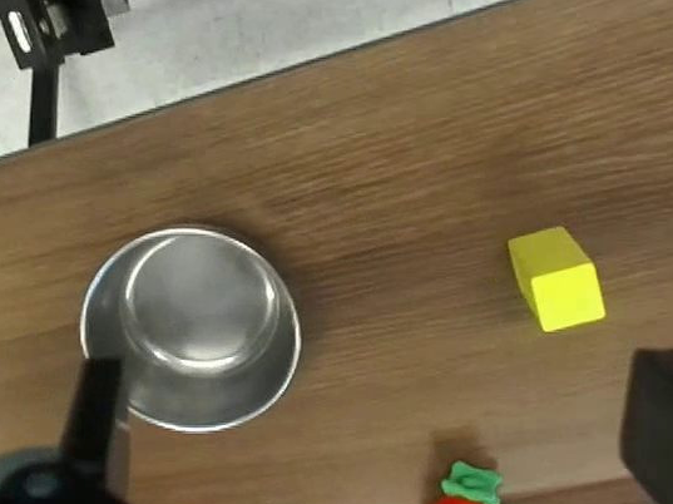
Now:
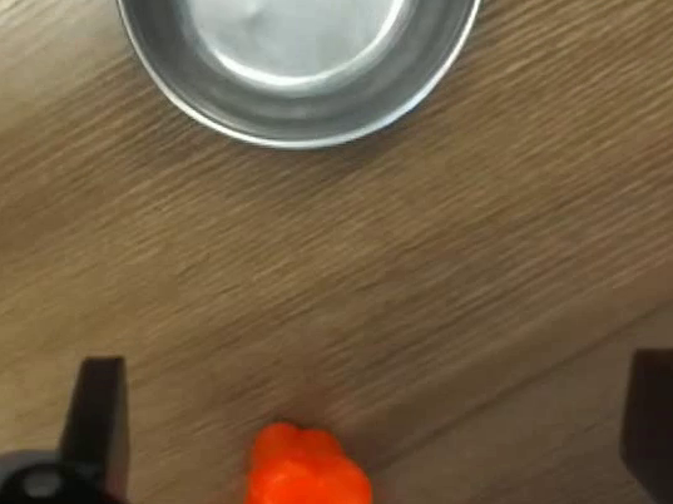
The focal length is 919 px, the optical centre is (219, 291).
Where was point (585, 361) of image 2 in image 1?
out of view
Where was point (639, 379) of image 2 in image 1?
on the gripper
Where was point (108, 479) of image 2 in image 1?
on the gripper
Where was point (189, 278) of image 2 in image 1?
hidden
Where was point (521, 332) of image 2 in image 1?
out of view
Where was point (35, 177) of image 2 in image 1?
[16, 372]
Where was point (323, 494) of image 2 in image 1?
out of view
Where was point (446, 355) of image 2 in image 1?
out of view
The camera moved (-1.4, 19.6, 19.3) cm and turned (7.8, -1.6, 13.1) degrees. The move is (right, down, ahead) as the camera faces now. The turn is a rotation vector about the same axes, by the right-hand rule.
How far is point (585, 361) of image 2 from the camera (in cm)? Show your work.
Same point in image 1: out of view, so can't triangulate
Depth by eye ≈ 36.4 cm
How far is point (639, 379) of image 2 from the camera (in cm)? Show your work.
Same point in image 1: it moves with the camera, so can't triangulate
Depth by eye ≈ 15.7 cm
